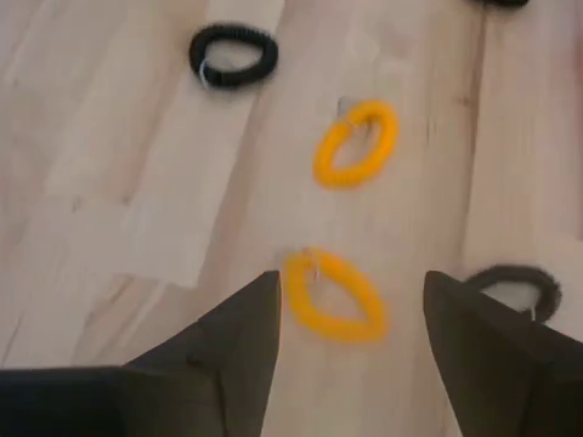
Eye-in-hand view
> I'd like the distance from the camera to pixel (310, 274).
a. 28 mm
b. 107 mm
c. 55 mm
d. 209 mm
d. 209 mm
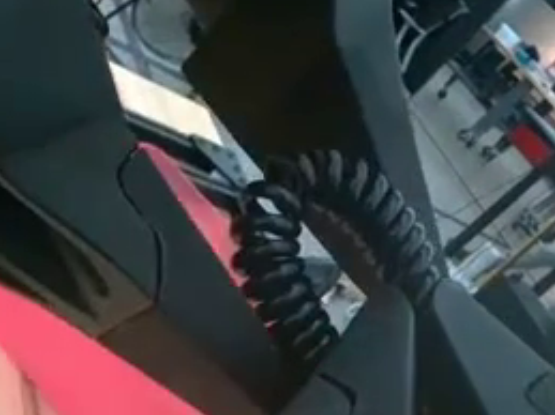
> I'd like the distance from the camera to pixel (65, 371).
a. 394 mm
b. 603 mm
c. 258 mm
a. 394 mm
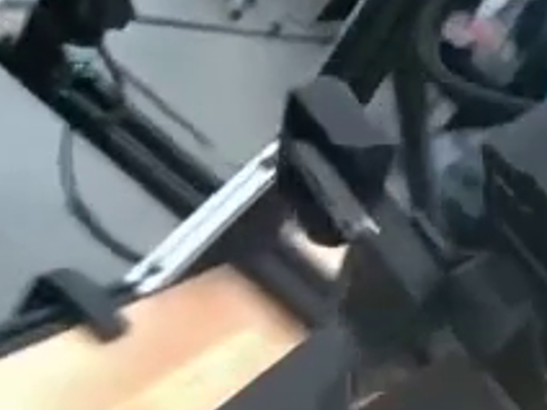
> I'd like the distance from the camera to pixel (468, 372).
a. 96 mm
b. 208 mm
b. 208 mm
